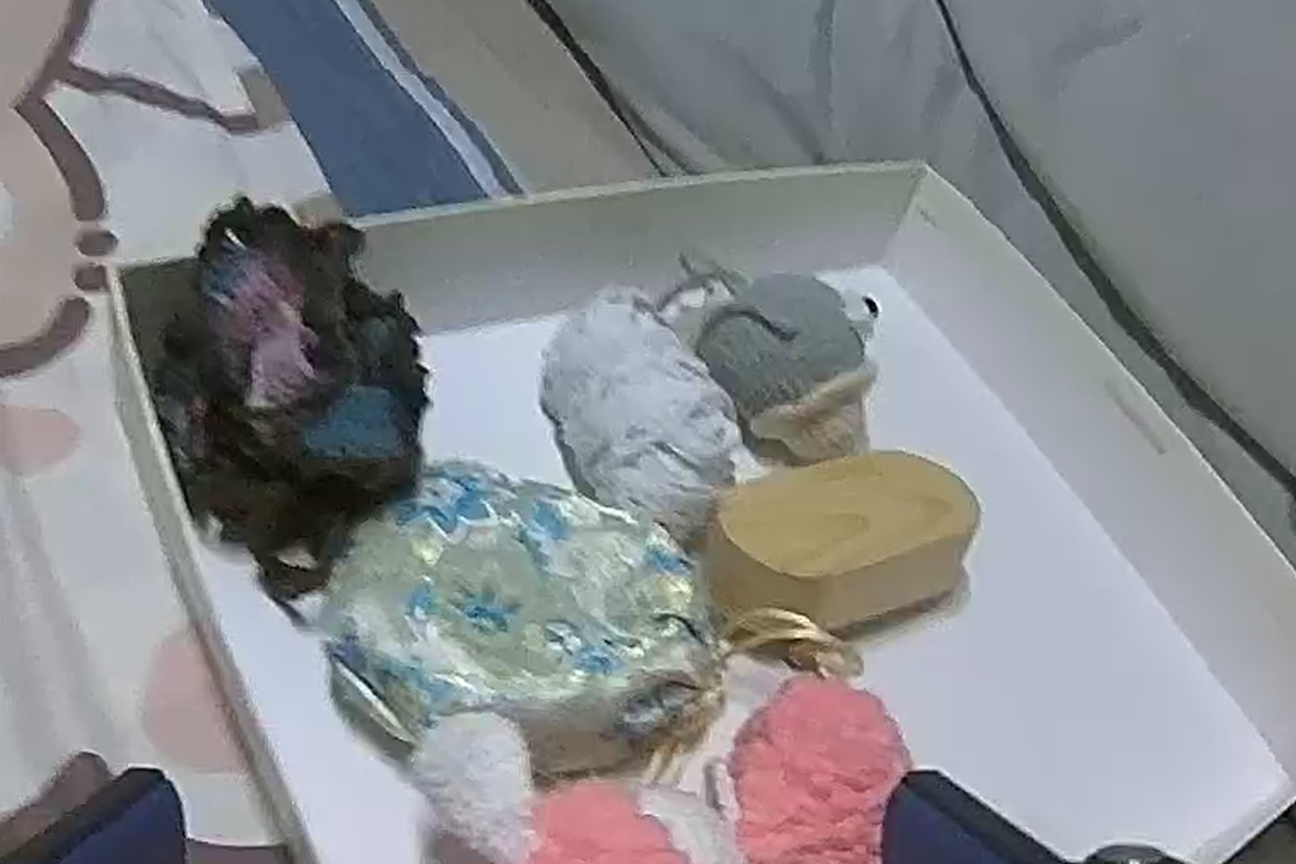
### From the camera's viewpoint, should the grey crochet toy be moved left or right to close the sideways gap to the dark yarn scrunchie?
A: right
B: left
B

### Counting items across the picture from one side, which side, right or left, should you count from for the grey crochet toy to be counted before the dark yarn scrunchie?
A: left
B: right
B

